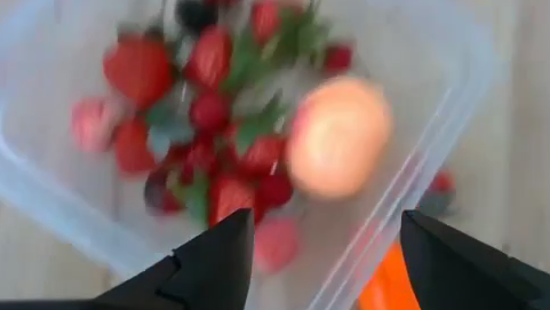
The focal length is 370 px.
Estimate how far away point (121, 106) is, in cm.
18.9
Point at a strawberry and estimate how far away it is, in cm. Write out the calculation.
Location: (137, 65)
Opposite edges: (118, 91), (163, 45)
Size in the image = sqrt((163 - 118)^2 + (91 - 45)^2) = 64 px
Physical size ≈ 3.2 cm
Depth = focal length * physical size / size in the image = 370 * 3.2 / 64 = 18.5 cm
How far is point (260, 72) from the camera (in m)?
0.189
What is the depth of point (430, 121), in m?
0.214
